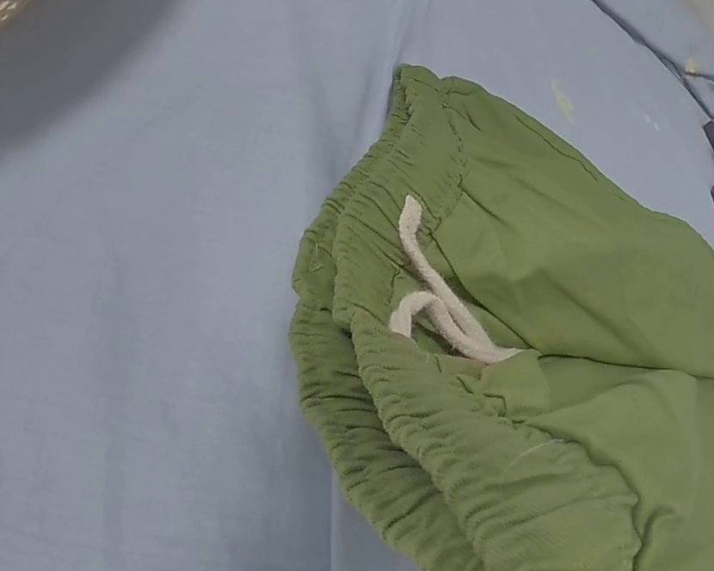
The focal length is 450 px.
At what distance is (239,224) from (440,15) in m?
0.24

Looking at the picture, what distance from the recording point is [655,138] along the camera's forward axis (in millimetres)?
449

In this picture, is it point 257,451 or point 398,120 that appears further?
point 398,120

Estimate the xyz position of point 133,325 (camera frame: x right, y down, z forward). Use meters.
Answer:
(-0.074, 0.010, 0.151)

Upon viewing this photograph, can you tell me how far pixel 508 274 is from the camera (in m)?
0.18

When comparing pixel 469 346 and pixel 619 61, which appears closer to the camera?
pixel 469 346

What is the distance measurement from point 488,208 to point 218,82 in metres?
0.13

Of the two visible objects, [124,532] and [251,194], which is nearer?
[124,532]

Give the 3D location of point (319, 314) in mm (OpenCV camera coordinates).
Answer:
(-12, 9, 153)

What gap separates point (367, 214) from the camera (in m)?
0.17

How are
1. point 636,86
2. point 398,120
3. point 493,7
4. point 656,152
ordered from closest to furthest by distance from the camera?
point 398,120
point 493,7
point 656,152
point 636,86

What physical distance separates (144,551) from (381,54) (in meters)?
0.27

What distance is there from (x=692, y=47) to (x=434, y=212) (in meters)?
0.81

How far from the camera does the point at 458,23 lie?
1.069 feet

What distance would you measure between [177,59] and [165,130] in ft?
0.14

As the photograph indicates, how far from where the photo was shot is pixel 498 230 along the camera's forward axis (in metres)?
0.19

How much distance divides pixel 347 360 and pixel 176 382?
0.06m

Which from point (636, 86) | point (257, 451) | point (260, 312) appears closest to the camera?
point (257, 451)

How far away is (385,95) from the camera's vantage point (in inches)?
9.86

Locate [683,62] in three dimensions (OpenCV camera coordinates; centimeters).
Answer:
(52.3, -44.0, 64.0)

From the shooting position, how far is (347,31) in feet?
0.85

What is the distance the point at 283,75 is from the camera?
0.22m

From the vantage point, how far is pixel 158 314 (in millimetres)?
155
